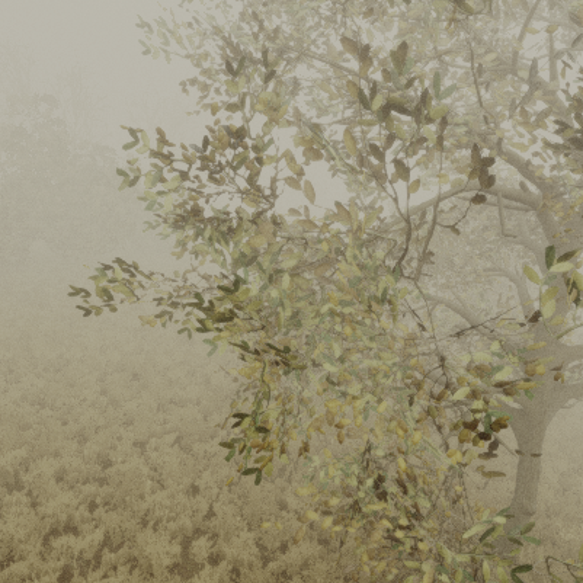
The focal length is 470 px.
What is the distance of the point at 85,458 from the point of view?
32.5 ft

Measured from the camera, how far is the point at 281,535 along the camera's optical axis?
8671mm

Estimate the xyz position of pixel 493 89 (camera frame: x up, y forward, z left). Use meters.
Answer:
(2.66, 5.89, -2.63)

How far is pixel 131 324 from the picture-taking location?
16656mm

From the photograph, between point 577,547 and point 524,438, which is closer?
point 524,438

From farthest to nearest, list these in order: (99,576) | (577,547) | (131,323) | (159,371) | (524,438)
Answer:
(131,323)
(159,371)
(577,547)
(524,438)
(99,576)

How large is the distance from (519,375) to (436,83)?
10.7 meters

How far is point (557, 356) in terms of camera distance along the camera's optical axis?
837cm

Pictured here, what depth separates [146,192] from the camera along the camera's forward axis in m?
4.69

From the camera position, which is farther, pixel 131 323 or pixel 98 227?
pixel 98 227

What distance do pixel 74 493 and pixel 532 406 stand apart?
8.55m

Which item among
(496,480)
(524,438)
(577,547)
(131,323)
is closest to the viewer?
(524,438)

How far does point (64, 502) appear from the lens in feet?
27.7

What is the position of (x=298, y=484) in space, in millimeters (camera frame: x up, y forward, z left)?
(-4014, 10254, -140)

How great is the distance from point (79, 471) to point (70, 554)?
2053 millimetres

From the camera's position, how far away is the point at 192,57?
6.07m

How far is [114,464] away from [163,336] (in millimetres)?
6403

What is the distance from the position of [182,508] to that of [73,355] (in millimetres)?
6991

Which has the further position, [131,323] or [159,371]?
[131,323]

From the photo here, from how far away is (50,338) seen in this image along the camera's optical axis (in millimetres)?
14629

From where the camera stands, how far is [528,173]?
6.78 m

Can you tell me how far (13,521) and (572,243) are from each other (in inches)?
414

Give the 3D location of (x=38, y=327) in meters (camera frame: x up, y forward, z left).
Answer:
(-1.09, 15.00, 8.15)
